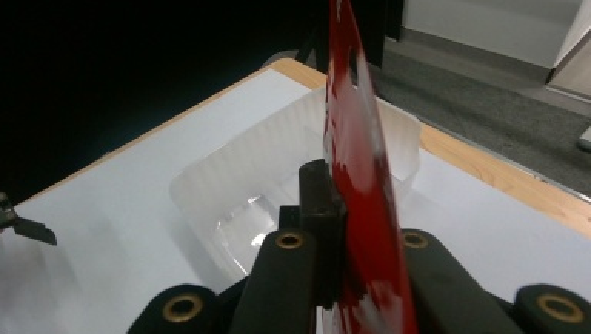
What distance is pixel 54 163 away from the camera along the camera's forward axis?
1.101 meters

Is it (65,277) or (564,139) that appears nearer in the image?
(65,277)

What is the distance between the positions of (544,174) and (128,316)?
1329mm

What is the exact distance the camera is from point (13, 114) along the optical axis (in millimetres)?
956

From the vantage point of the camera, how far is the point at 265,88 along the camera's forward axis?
57.4cm

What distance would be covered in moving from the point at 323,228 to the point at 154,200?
400 millimetres

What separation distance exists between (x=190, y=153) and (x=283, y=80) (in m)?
0.207

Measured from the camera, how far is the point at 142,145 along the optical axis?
0.517 m

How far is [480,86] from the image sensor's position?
4.973 feet

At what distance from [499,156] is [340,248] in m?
1.376

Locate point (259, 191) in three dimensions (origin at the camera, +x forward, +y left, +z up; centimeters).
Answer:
(41.1, 4.4, -3.0)

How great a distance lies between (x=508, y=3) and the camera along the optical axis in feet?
4.552

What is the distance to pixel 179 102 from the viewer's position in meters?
1.281

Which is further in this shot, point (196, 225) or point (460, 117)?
point (460, 117)

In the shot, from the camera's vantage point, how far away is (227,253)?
1.194 ft

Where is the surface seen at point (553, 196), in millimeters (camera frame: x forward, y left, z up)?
(374, -295, -33)

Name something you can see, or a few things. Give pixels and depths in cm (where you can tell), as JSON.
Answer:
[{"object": "pouch", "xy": [360, 160]}, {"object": "tub", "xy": [283, 183], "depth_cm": 42.1}]
